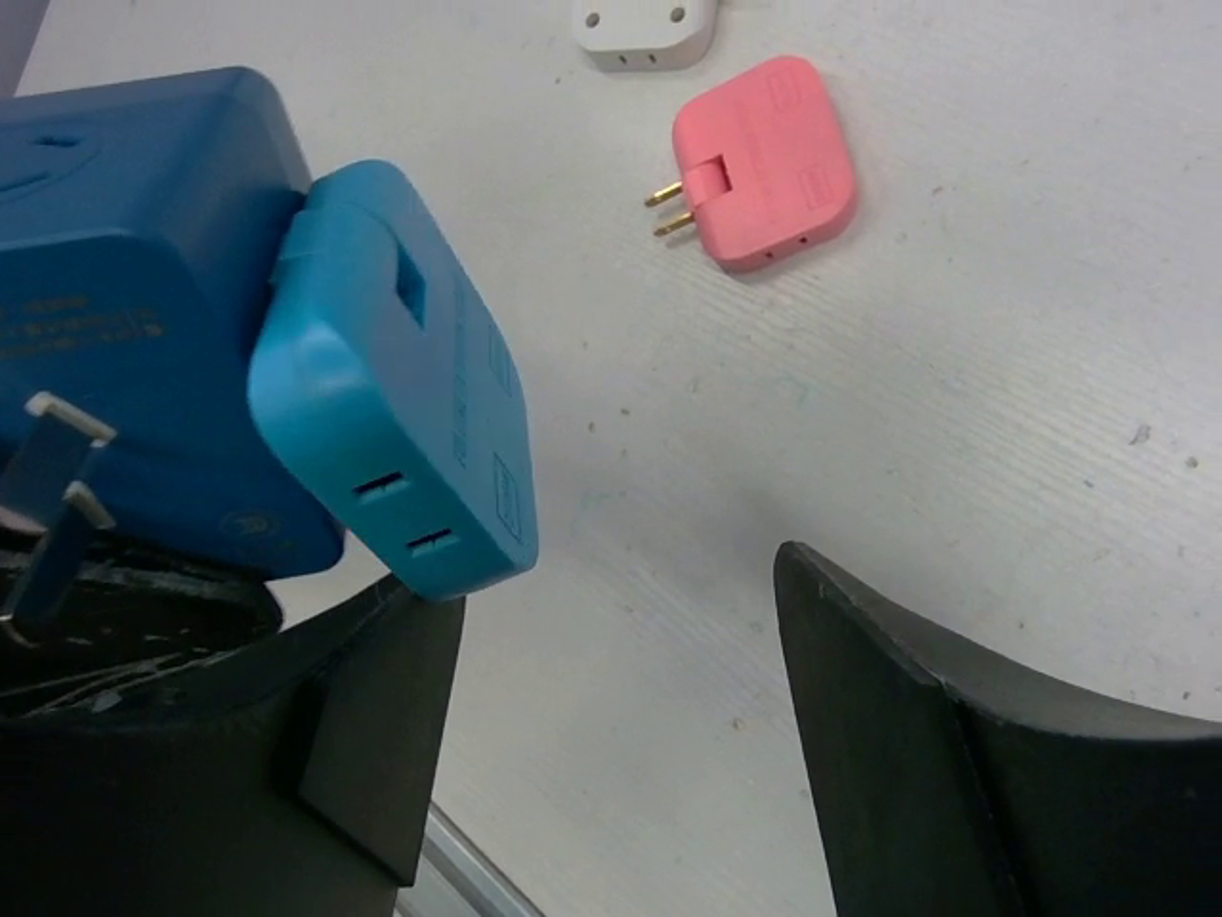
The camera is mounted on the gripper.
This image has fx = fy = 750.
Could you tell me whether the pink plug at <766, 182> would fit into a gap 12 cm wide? Yes.
